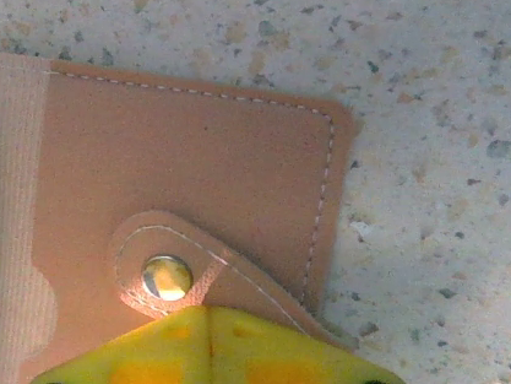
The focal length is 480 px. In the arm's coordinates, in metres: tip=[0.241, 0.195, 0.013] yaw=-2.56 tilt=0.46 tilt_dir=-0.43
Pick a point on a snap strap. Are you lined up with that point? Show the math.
Snap strap: pixel (168, 277)
Where the gripper would land: (219, 321)
Error right in the picture ~ -0.009 m
Error up in the picture ~ 0.010 m
Picture right, in the arm's axes = (cos(yaw), sin(yaw)) = (cos(-2.56), sin(-2.56)) = (-0.836, -0.549)
Picture up, in the arm's axes = (-sin(yaw), cos(yaw)) = (0.549, -0.836)
Move = error right * picture right + error up * picture up = -0.009 * (-0.836, -0.549) + 0.010 * (0.549, -0.836) = (0.013, -0.003) m
Target = tip + move = (0.241, 0.195) + (0.013, -0.003) = (0.254, 0.192) m
Length of the move = sqrt(0.013**2 + (-0.003)**2) = 0.013 m
Lined up (within 0.02 m)? 0.013 < 0.02, so yes
